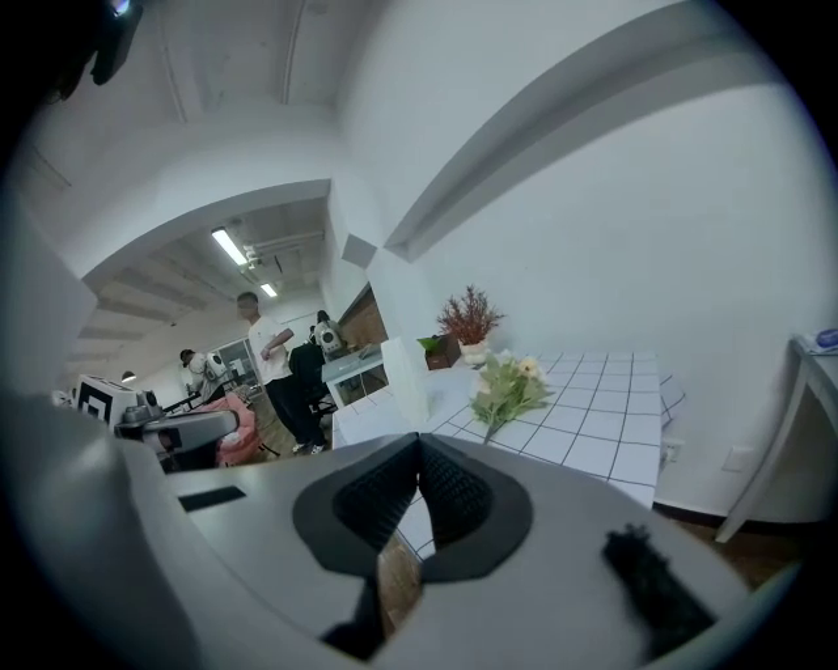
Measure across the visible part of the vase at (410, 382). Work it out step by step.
True size: about 7.2 cm
Edges: (392, 390), (421, 378)
Size in the image = sqrt((421 - 392)^2 + (390 - 378)^2) = 31 px
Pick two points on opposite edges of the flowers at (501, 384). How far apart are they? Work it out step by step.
True size: about 12.8 cm
Edges: (486, 358), (519, 415)
Size in the image = sqrt((519 - 486)^2 + (415 - 358)^2) = 66 px
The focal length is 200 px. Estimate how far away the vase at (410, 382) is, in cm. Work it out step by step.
Depth = focal length * true size / size in the image = 200 * 7.2 / 31 = 46.5 cm
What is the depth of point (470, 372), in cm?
65.0
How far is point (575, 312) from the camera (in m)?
0.530
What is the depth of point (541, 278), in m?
0.594
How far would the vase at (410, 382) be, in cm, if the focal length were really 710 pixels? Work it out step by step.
Depth = focal length * true size / size in the image = 710 * 7.2 / 31 = 164.9 cm
